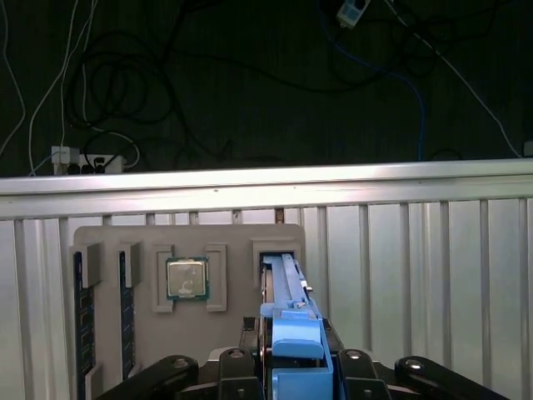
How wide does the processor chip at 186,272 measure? 3.5 cm
